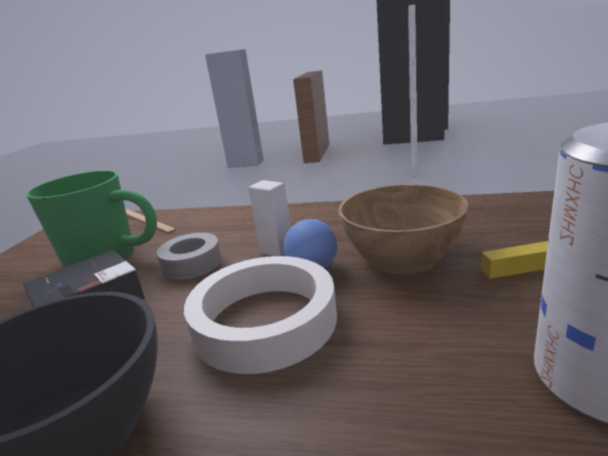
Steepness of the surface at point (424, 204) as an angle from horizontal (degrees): 70
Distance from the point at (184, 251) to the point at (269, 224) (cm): 9
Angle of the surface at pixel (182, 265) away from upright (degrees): 0
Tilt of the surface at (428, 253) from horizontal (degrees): 65
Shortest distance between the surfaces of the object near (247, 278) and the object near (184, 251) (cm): 5
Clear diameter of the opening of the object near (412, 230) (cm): 9
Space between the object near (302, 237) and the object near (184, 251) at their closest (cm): 7
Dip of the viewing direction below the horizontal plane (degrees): 24
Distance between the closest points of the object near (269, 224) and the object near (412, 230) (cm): 5
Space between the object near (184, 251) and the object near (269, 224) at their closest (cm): 4
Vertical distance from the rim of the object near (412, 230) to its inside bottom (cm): 4
